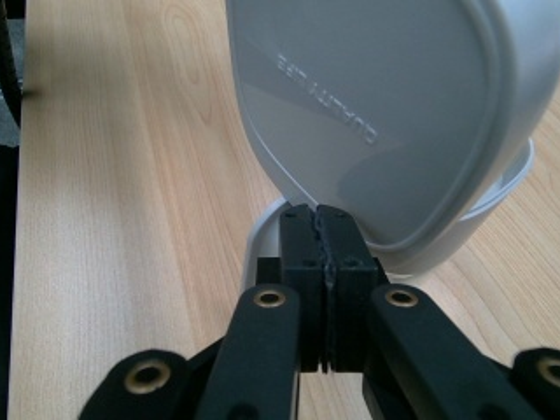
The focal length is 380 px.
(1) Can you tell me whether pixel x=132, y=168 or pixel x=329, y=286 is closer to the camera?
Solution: pixel x=329, y=286
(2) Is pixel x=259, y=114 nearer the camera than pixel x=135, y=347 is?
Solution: yep
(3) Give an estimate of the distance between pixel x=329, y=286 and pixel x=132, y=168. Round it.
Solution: 21 centimetres
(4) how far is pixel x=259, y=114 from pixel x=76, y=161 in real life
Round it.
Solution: 17 centimetres
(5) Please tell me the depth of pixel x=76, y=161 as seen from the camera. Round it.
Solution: 25 centimetres
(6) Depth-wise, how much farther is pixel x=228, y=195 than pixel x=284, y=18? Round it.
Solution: 15 centimetres
